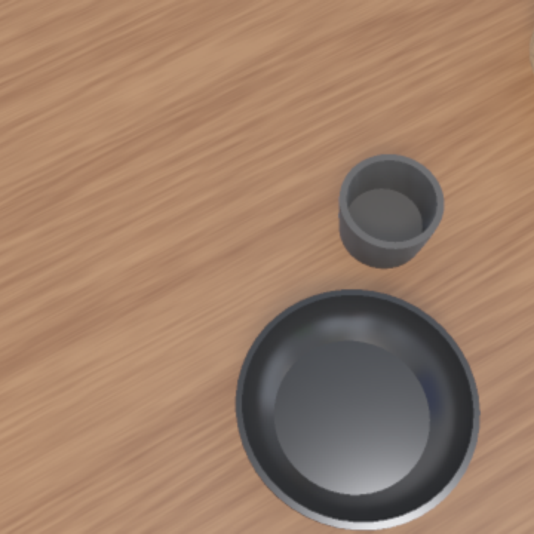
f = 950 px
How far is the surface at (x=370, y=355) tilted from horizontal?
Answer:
0°
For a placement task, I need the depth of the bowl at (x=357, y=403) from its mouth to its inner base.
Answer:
1.7 cm
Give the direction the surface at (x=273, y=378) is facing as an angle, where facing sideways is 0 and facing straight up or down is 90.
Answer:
56°
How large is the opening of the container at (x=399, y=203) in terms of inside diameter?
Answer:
3.3 cm
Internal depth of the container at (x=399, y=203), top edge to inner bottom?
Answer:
2.0 cm
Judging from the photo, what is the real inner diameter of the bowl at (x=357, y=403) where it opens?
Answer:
7.7 cm
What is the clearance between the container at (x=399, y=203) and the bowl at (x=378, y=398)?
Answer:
1.6 cm
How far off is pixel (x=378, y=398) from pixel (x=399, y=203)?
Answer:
7.7 cm
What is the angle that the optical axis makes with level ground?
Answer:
68°
